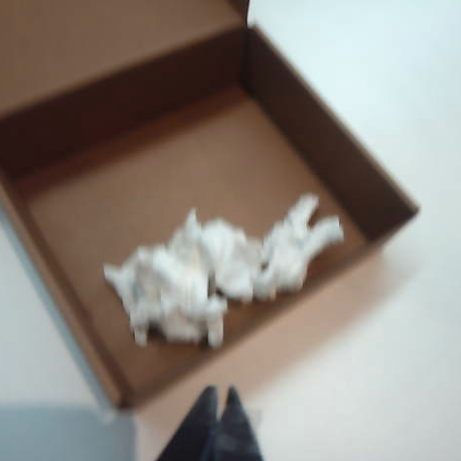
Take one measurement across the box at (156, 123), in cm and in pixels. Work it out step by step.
Physical size: about 20.4 cm
Endpoints: (8, 215), (277, 50)
Size in pixels = sqrt((277 - 8)^2 + (215 - 50)^2) = 316 px
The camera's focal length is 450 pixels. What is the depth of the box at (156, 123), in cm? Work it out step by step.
Depth = focal length * physical size / size in pixels = 450 * 20.4 / 316 = 29.1 cm
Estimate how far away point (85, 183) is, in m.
0.322
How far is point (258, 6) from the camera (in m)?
0.423
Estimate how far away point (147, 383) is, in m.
0.272
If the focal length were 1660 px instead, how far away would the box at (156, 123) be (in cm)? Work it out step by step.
Depth = focal length * physical size / size in pixels = 1660 * 20.4 / 316 = 107.2 cm
